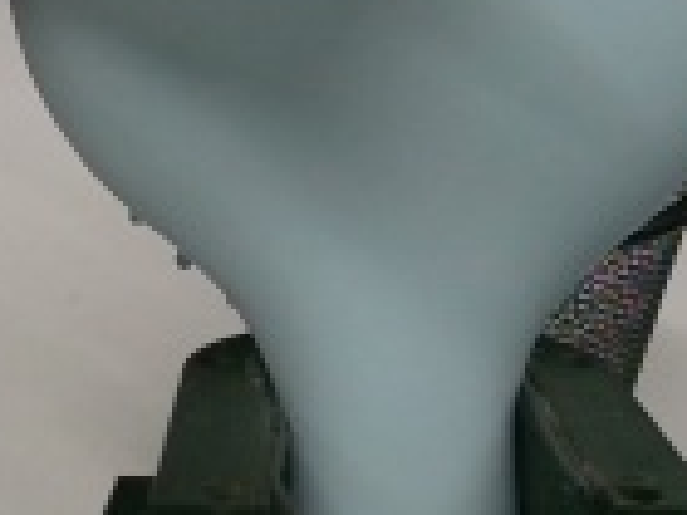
Please report the distance between the lens and point [620, 335]. In cm, please. Answer: 26
Please report the distance between the lens and point [36, 370]. In cm, please. Answer: 33
Please report the distance between the lens and point [306, 483]. In cm, please. Answer: 9
Please report the distance between the lens and point [139, 286]. In cm, please. Answer: 37
Please report the distance between the lens and point [507, 497]. In cm, please. Answer: 9
Please report the distance between the lens and point [640, 502]. In cm, please. Answer: 7
